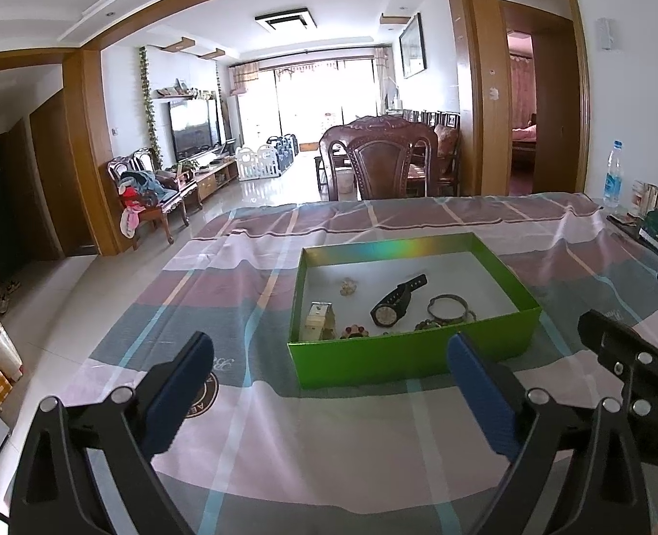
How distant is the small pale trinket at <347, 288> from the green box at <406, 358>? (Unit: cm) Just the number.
18.8
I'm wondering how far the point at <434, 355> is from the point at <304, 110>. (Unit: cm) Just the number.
594.1
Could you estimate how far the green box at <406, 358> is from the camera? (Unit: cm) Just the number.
28.7
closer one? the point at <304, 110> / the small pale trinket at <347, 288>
small pale trinket at <347, 288>
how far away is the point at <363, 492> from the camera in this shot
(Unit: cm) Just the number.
20.0
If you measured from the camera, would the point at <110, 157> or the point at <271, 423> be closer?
point at <271, 423>
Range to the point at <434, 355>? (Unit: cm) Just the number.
28.7
